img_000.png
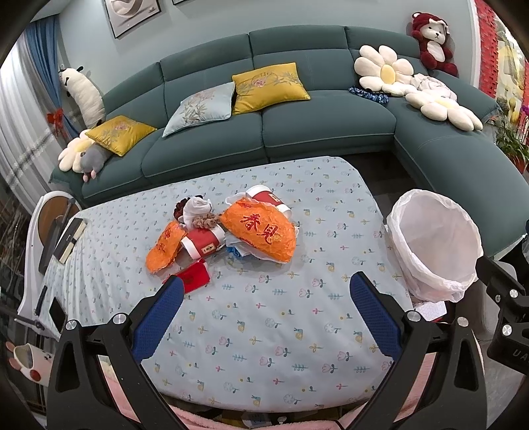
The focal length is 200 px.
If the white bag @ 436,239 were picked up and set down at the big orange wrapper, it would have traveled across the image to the left.
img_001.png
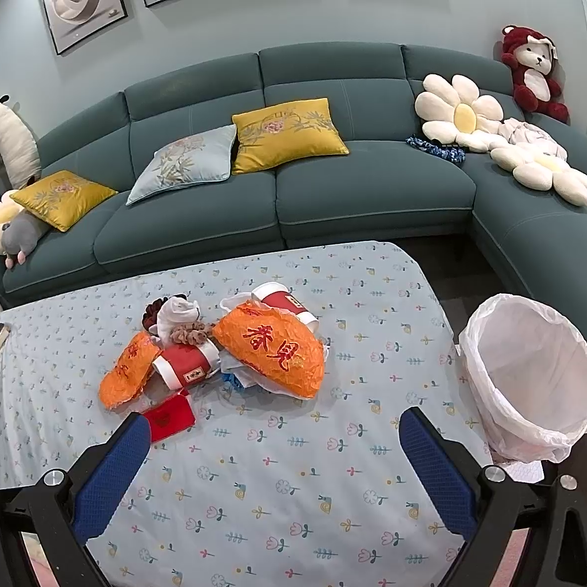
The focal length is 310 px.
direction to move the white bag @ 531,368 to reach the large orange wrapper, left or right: left
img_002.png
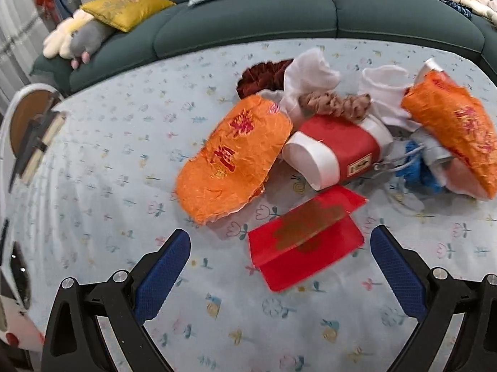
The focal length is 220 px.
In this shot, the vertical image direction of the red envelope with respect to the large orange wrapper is down.
